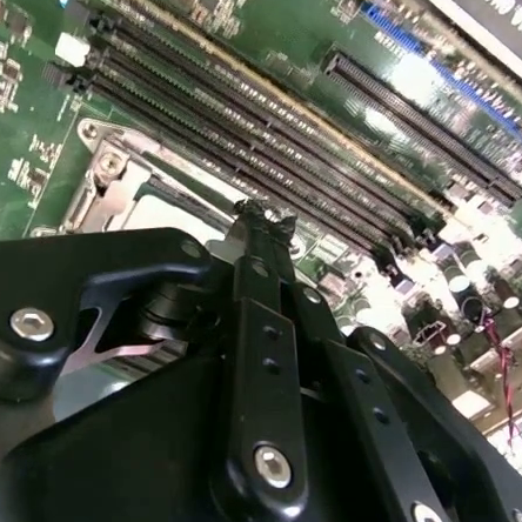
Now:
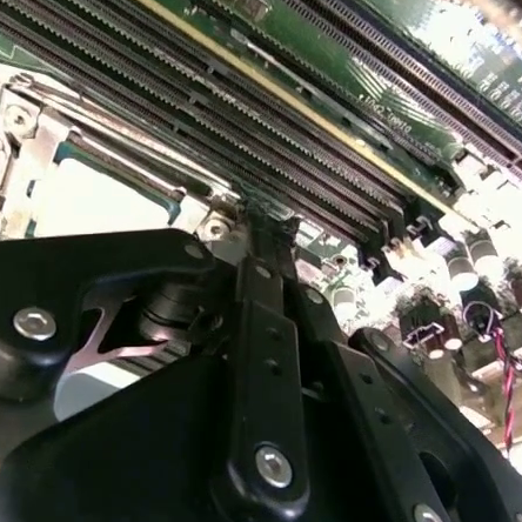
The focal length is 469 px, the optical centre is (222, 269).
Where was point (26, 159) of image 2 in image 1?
[109, 198]
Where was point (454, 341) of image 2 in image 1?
[454, 337]
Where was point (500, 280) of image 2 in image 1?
[484, 283]
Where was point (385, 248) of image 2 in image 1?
[398, 258]
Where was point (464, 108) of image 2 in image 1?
[451, 147]
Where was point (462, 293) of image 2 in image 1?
[457, 294]
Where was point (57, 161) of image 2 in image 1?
[136, 199]
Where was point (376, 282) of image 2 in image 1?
[394, 285]
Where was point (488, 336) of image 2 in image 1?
[482, 327]
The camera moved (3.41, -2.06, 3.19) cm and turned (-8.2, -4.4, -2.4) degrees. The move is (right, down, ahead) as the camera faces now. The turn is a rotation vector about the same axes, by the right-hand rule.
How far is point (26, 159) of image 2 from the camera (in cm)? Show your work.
In image 1: (109, 198)
Lens distortion: small
Without the rotation = (109, 198) rotated by (8.2, 4.4, 2.4) degrees = (148, 125)
Shift in x = 148 - 26 = 122 px
Pixels from centre = 148 - 222 = -74 px
Depth = (focal length * move right - pixels from centre * move ahead) / shift = (469 * 3.41 - (-74) * 3.19) / 122 = (1599.29 - (-236.06)) / 122 = 1835.35 / 122 = 15.0 cm
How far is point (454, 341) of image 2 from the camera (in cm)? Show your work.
In image 1: (454, 337)
Lens distortion: small
Without the rotation = (454, 337) rotated by (8.2, 4.4, 2.4) degrees = (496, 281)
Shift in y = 281 - 341 = -60 px
Pixels from centre = 281 - 269 = 12 px
Depth = (focal length * move down - pixels from centre * move ahead) / shift = (469 * (-2.06) - 12 * 3.19) / (-60) = (-966.14 - 38.28) / (-60) = -1004.42 / (-60) = 16.7 cm
